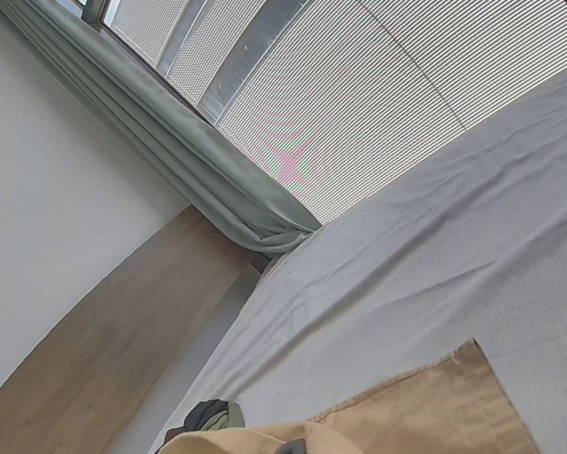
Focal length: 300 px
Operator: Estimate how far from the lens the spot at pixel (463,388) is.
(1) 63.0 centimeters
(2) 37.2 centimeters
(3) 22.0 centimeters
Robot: (3) 22.0 centimeters
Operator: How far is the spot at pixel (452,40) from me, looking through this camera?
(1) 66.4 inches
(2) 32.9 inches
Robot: (2) 32.9 inches
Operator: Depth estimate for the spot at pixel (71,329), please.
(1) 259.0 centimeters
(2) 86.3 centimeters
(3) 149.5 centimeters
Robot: (2) 86.3 centimeters
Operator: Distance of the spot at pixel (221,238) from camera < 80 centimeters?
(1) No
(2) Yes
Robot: (1) No
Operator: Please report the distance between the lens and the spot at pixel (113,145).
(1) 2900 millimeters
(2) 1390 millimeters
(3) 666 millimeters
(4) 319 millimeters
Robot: (2) 1390 millimeters
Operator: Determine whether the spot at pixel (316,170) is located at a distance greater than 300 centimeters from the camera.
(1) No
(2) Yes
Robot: (1) No
